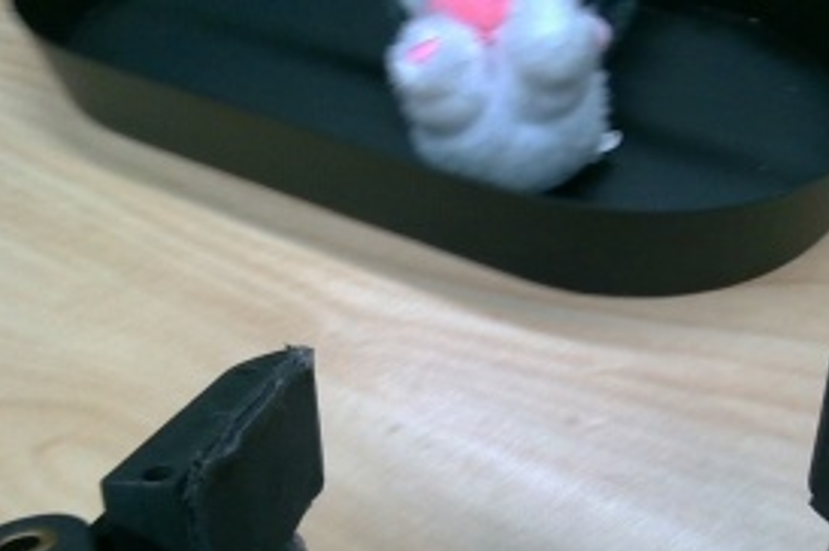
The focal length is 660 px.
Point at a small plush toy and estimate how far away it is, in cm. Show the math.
Position in the image: (494, 62)
Edge pixels: (397, 95), (606, 95)
Size in the image = 606 - 397 = 209 px
Physical size ≈ 5.1 cm
Depth = focal length · physical size / size in the image = 660 · 5.1 / 209 = 16.1 cm
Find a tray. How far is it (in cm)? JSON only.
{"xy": [757, 83], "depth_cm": 21.7}
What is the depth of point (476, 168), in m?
0.17
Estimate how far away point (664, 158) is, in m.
0.20
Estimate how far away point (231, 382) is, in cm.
8.2
